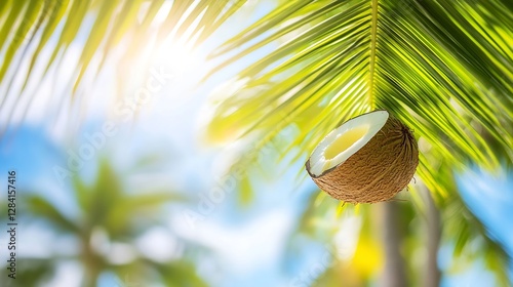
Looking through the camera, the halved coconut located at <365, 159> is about 111.6 centimeters away.
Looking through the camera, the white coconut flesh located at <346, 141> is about 115.5 centimeters away.
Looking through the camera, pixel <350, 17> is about 121.9 centimeters away.
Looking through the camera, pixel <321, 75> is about 127.5 centimeters away.
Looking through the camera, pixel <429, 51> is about 119.1 centimeters away.
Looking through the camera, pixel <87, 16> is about 93.9 centimeters away.
